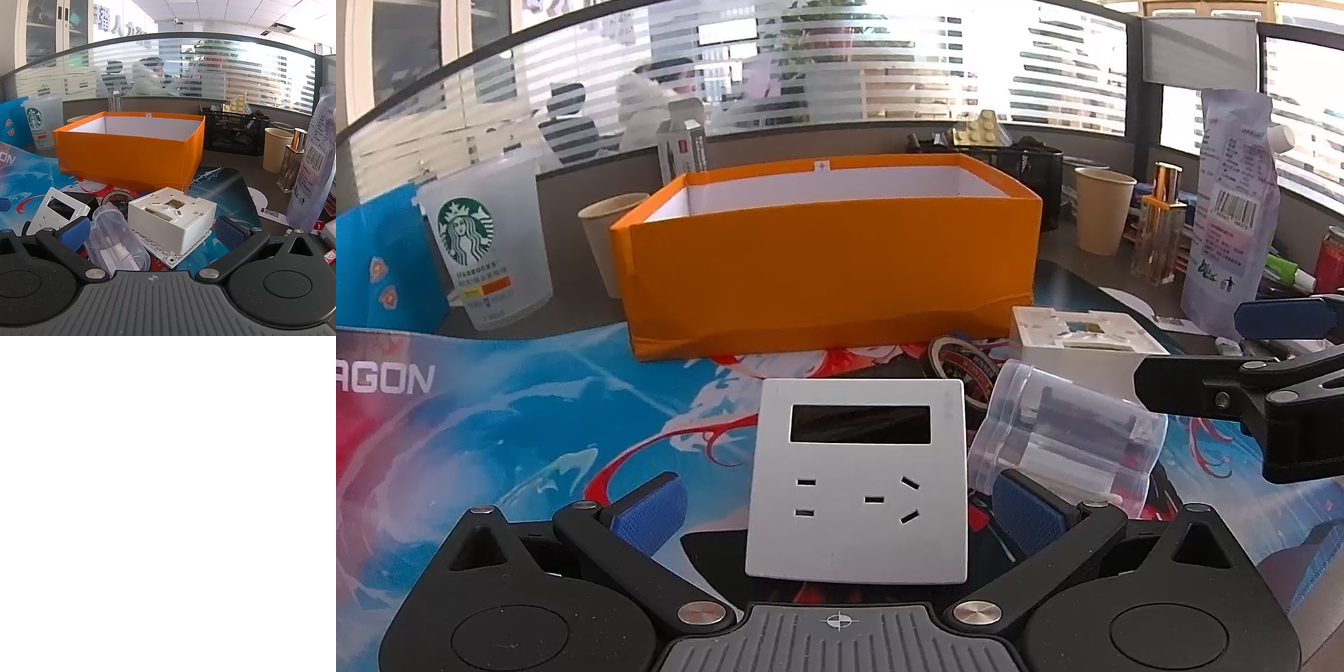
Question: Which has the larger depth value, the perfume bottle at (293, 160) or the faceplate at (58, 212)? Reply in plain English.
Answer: The perfume bottle is further away.

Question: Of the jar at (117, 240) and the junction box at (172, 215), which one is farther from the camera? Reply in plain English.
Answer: The more distant is the junction box.

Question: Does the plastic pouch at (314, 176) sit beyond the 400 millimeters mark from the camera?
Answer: No.

